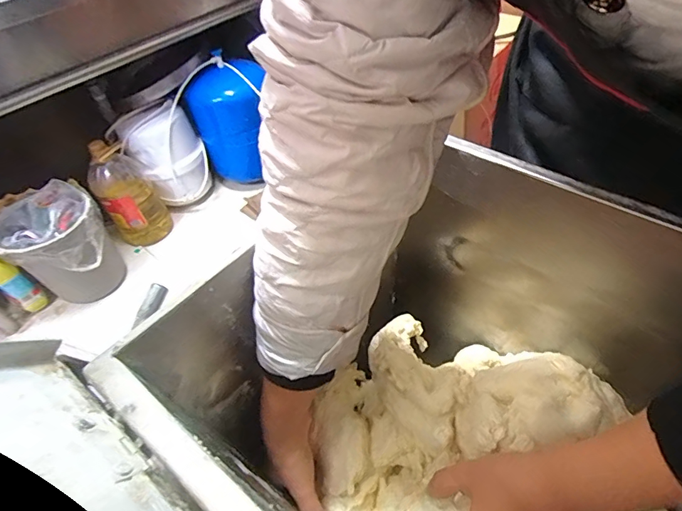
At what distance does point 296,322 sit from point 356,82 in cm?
18.0

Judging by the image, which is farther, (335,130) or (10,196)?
(10,196)

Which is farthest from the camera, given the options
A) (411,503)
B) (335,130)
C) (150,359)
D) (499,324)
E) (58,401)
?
(499,324)

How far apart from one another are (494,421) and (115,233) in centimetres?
143.8

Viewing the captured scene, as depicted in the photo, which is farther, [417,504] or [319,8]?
[417,504]

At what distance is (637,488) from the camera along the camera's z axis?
0.242 metres

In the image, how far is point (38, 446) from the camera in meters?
0.212

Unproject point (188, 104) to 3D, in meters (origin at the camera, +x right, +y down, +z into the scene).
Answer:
(-0.505, -0.509, 1.497)

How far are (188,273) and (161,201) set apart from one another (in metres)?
0.277

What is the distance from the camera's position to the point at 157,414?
24.8 cm

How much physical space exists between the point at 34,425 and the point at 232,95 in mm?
1414

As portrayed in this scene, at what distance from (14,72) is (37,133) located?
24.9 cm

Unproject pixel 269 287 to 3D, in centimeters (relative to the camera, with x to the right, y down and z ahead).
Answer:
(-4.8, 2.2, 30.3)

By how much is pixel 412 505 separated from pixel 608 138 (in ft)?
1.387

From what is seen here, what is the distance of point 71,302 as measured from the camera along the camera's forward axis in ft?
4.692

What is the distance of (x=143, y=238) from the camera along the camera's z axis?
155.8cm

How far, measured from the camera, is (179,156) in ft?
5.087

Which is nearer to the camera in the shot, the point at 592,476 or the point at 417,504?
the point at 592,476

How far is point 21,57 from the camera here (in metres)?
1.062

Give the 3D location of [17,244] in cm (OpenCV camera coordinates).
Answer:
(-91.1, -3.1, 130.2)

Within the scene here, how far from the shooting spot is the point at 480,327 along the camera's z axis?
21.05 inches

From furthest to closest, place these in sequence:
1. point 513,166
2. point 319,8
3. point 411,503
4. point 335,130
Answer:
1. point 411,503
2. point 513,166
3. point 335,130
4. point 319,8

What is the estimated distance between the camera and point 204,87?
1.480 meters
